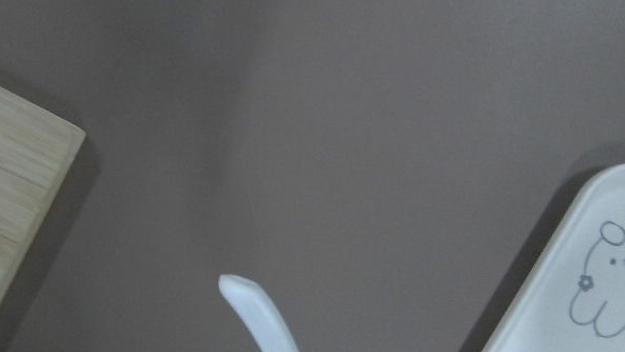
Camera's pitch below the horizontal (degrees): 81°
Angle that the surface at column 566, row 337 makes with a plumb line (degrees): 89°
